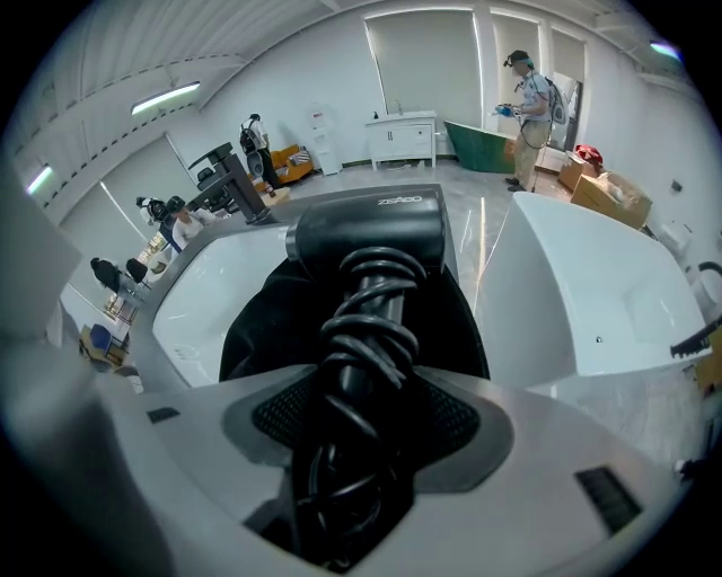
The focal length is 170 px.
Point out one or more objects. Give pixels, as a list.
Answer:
- bag (265, 328)

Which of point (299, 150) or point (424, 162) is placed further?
point (299, 150)

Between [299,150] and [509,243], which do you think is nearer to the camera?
[509,243]

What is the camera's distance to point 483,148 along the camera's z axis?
164.6 centimetres

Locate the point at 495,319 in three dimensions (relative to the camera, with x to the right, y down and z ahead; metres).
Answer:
(0.616, 0.163, 0.651)

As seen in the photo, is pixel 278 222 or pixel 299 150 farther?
pixel 299 150

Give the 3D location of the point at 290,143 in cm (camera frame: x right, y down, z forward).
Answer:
(-145.7, -288.7, 274.5)

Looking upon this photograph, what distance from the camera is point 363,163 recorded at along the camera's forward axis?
9.363 feet

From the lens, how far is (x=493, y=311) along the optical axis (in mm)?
694

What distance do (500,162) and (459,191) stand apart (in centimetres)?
108.7

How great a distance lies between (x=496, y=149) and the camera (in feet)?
5.199

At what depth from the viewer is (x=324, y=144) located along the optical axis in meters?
2.498

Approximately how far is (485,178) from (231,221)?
279.2 centimetres

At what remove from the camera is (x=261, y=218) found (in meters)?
0.349

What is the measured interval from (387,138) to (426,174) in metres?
0.816

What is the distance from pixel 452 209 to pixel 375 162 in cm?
169.4

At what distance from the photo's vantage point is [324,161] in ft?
9.021

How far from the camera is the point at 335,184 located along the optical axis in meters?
2.459
